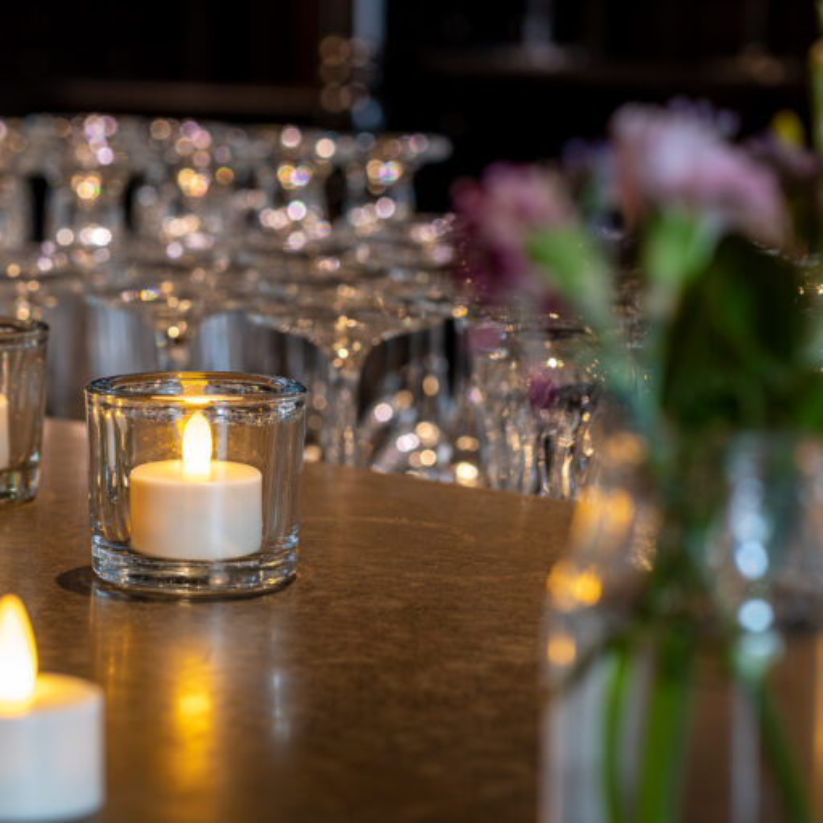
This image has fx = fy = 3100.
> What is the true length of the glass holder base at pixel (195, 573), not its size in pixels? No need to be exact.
6 centimetres.
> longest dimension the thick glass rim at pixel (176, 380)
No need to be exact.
7 centimetres.
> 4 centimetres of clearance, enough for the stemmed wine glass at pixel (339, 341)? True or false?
False.
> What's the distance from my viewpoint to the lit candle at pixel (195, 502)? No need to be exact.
89 centimetres.
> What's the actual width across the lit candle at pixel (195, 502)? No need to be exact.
4 centimetres.
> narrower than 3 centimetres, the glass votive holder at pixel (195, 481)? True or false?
False.
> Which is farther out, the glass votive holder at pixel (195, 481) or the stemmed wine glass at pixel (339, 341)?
The stemmed wine glass.
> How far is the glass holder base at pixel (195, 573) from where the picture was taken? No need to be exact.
90 centimetres.
